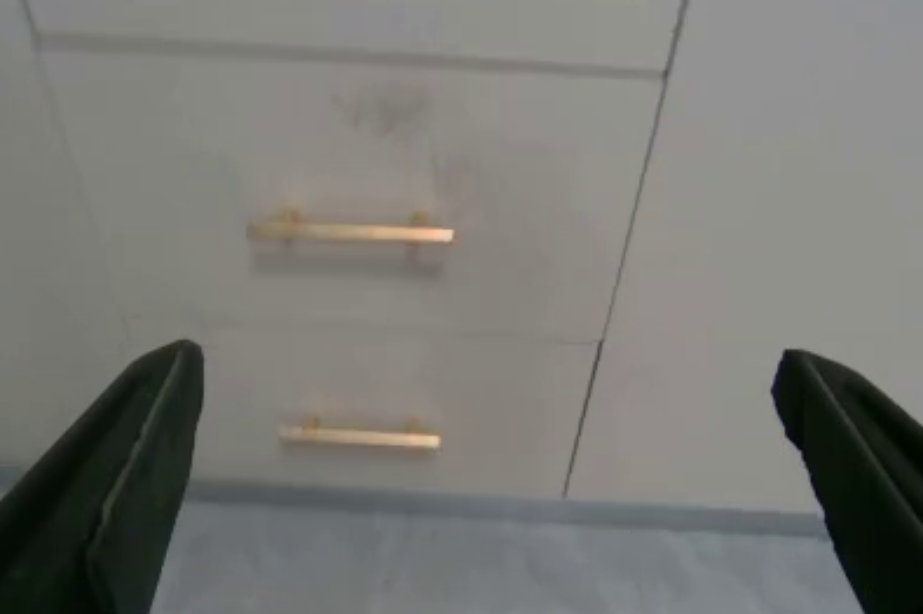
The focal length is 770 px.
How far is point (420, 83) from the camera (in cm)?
51.6
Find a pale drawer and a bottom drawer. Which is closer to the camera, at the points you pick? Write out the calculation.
Pale drawer: pixel (549, 15), depth: about 48.1 cm
Bottom drawer: pixel (305, 390), depth: about 73.7 cm
Comparison: 48.1 < 73.7
Closer: pale drawer
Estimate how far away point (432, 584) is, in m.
0.82
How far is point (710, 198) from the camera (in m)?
0.57
